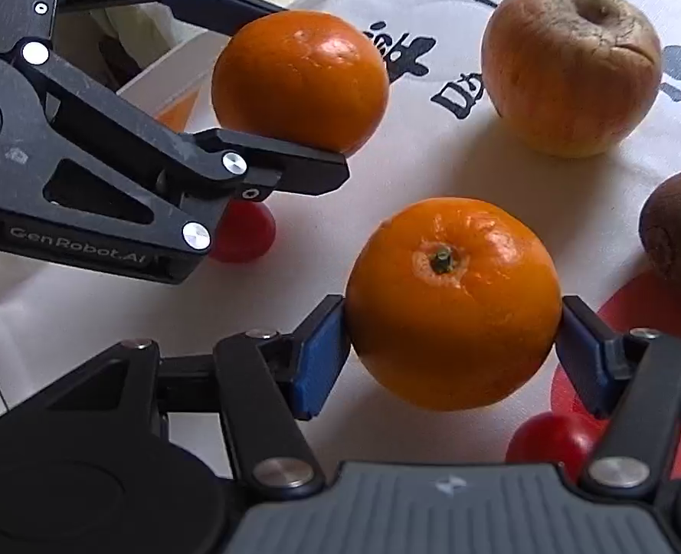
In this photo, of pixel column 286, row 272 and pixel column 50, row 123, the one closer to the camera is pixel column 50, row 123.
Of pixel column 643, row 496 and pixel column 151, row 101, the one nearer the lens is pixel column 643, row 496.
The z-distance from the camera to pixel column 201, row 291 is 23 cm.
